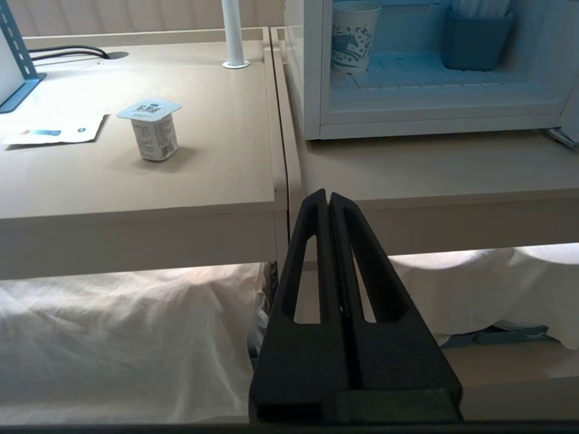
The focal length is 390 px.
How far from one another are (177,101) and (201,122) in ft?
0.336

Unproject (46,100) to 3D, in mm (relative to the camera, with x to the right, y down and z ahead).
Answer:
(-430, -207, 704)

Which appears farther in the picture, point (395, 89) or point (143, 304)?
point (143, 304)

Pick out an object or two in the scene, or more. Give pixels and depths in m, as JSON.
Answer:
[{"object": "cup", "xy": [152, 129], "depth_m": 0.492}]

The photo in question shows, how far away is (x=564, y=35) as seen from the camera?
19.96 inches

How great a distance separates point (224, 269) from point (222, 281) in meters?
0.021

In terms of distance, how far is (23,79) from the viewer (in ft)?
2.489

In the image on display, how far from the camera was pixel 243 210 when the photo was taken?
0.452 metres

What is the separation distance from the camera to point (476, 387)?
79.9 centimetres

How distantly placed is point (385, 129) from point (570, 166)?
239 mm

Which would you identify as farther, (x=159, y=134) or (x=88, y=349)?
(x=88, y=349)

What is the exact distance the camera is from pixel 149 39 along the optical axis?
3.156ft

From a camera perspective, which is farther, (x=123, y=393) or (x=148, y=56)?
(x=148, y=56)

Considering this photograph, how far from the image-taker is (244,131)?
1.920 ft

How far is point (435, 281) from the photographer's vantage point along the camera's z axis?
72.4 cm

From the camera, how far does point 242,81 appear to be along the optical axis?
75.3 cm

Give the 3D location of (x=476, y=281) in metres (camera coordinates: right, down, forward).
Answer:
(0.355, 0.123, 0.740)

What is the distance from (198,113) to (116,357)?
0.487 metres
